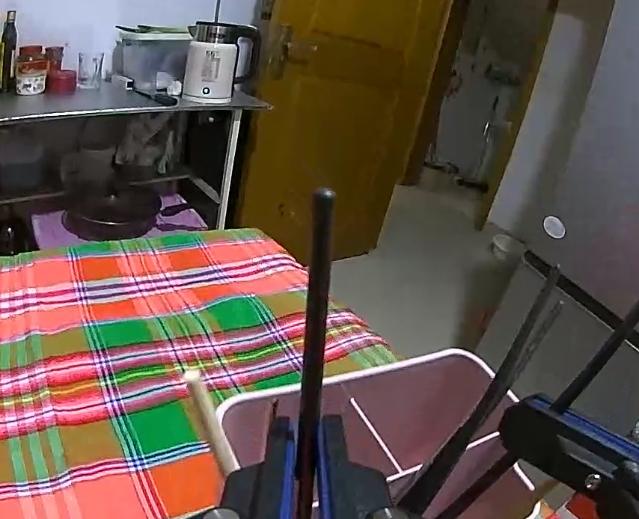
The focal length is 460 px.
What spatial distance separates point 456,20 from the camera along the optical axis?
2975mm

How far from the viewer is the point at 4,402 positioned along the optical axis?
277 millimetres

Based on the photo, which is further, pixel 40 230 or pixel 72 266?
pixel 40 230

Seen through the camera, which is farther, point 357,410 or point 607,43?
point 607,43

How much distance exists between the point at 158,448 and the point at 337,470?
0.823ft

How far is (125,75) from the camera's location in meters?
1.342

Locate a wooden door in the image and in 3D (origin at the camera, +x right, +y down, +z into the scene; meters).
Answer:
[355, 20], at (0.131, -0.854, 1.483)

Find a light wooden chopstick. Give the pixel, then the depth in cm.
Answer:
[210, 418], 10.5 cm

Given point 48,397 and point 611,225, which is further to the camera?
point 611,225

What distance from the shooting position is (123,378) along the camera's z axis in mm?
334

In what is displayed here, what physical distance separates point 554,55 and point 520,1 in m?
0.679

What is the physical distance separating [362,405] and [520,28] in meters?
3.532

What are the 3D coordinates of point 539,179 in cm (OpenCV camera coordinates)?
(137.4, -52.5, 263.2)

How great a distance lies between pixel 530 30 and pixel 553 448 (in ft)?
11.518

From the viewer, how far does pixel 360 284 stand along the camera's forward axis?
1.975m

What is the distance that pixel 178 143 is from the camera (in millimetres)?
1581

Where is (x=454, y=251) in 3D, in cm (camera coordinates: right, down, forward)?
(77.3, -5.5, 257.3)

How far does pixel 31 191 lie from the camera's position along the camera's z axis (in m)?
1.256

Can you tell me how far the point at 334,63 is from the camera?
153.1cm

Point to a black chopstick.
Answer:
(319,312)

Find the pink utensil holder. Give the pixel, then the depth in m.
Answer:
[429, 369], 0.234 m
